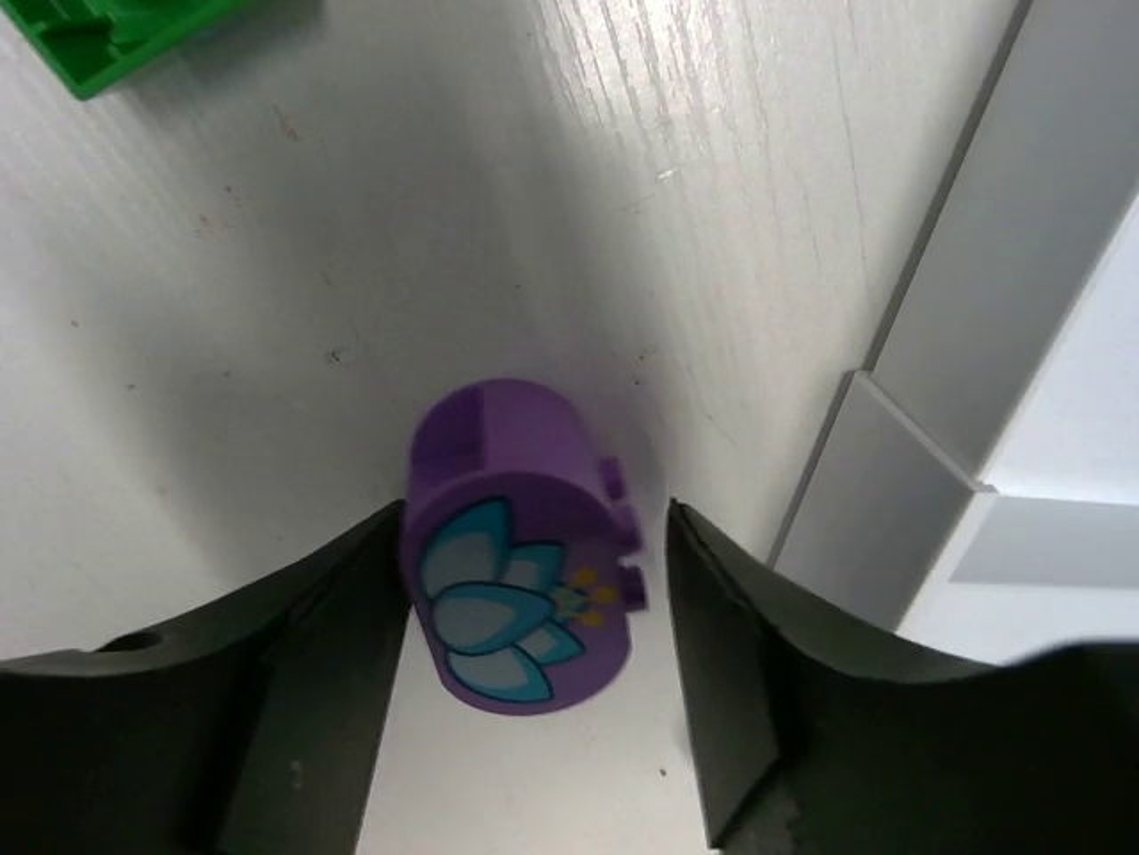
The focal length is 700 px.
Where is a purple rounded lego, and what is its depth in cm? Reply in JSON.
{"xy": [520, 521], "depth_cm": 11.1}
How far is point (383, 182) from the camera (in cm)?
11.3
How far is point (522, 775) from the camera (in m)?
0.209
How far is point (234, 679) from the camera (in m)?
0.073
